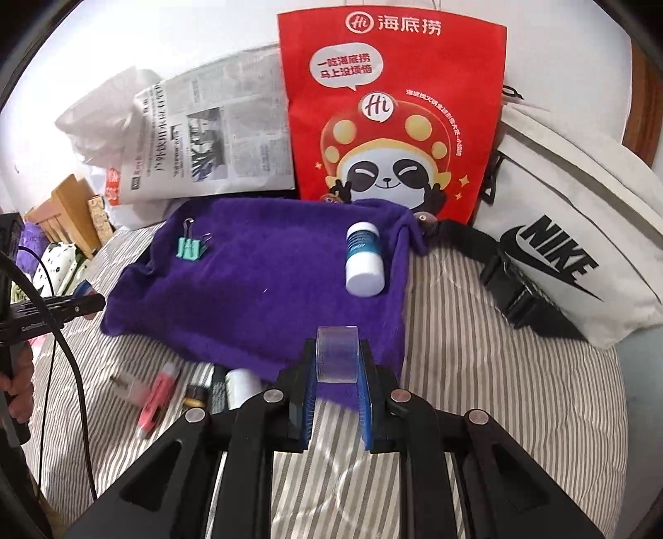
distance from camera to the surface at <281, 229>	32.0 centimeters.
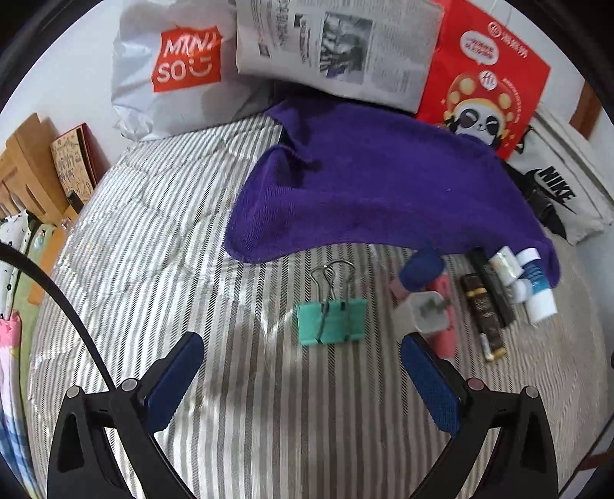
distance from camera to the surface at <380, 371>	13.1 centimeters.
